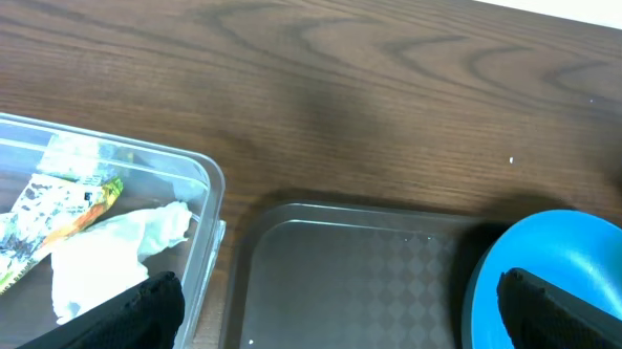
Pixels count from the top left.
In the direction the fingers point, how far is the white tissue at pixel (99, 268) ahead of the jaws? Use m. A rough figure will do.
0.10 m
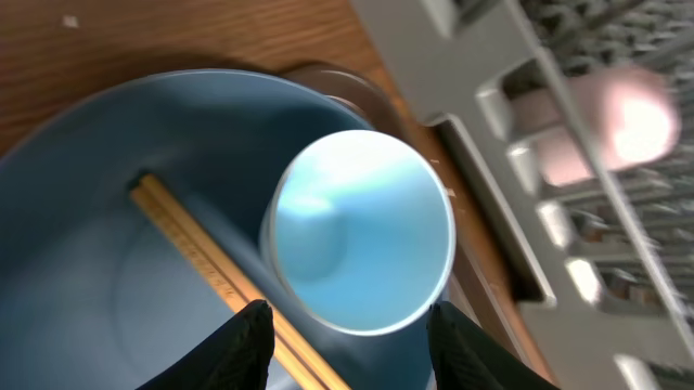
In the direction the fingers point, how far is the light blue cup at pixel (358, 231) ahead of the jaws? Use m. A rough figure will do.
0.10 m
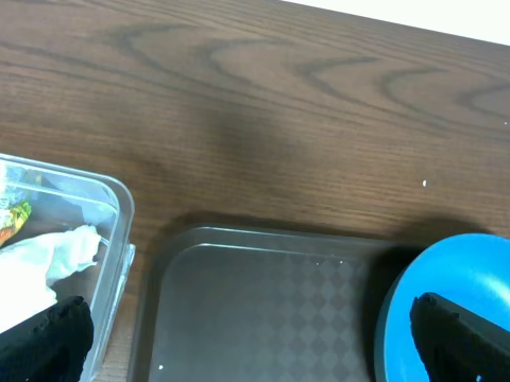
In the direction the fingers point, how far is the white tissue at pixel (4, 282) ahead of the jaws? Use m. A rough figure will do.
0.11 m
